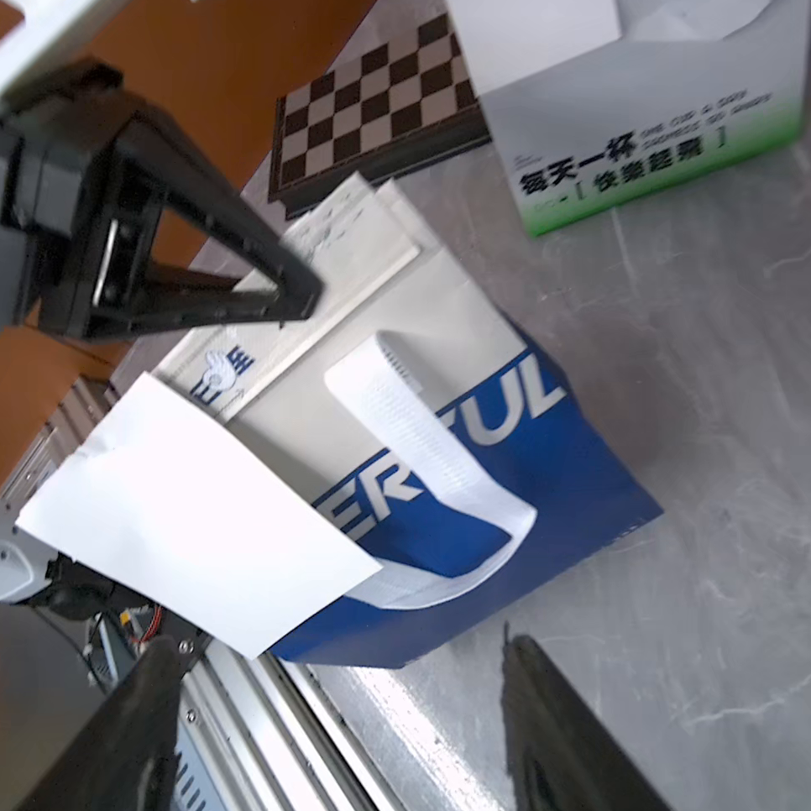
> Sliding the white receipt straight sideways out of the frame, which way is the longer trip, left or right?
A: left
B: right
B
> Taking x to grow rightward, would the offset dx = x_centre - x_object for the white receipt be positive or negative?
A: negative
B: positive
B
